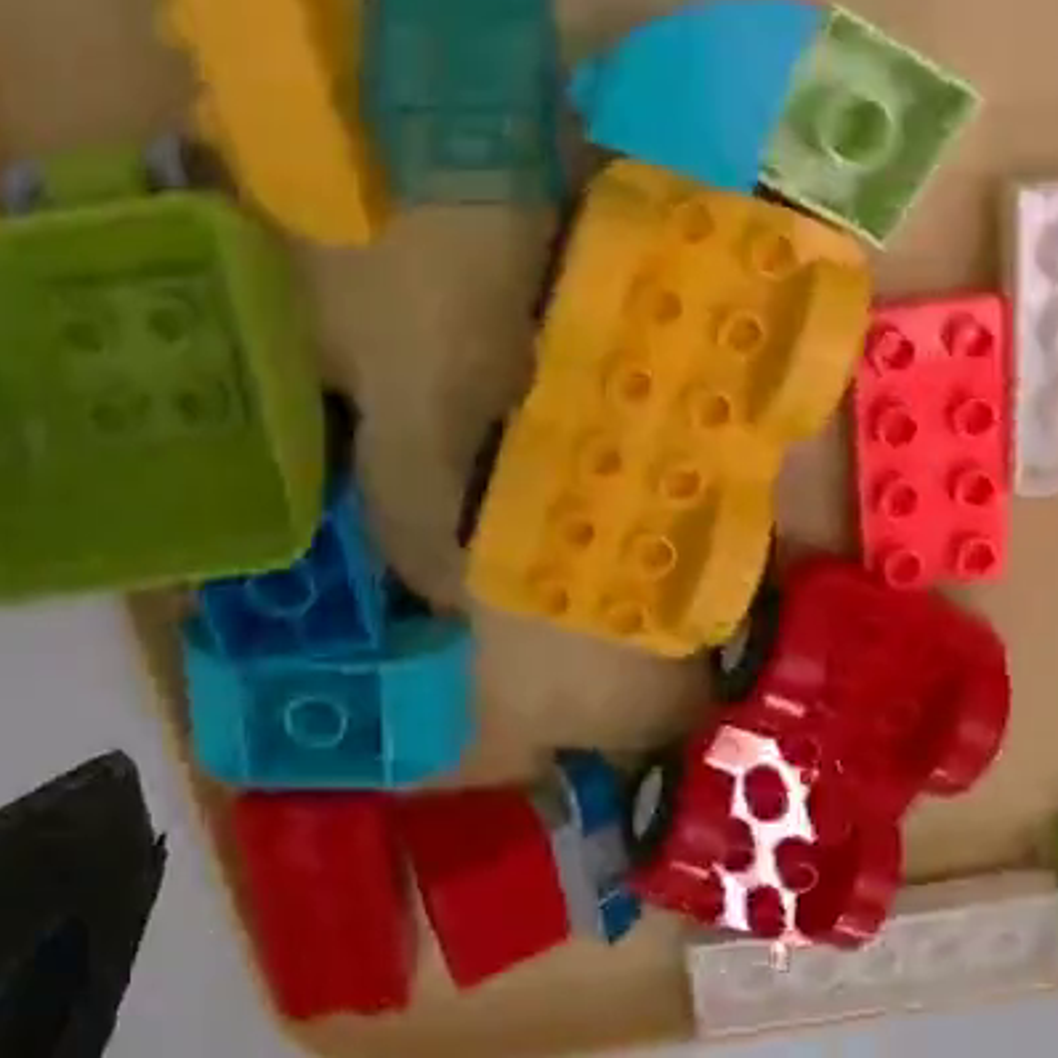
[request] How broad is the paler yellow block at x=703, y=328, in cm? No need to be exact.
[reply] 5 cm
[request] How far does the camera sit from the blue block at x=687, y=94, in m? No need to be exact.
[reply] 0.17 m
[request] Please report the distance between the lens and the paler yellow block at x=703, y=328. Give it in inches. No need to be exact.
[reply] 8 in
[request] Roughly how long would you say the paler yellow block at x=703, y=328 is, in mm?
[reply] 92 mm
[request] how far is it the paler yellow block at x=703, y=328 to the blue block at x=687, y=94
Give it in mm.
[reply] 43 mm
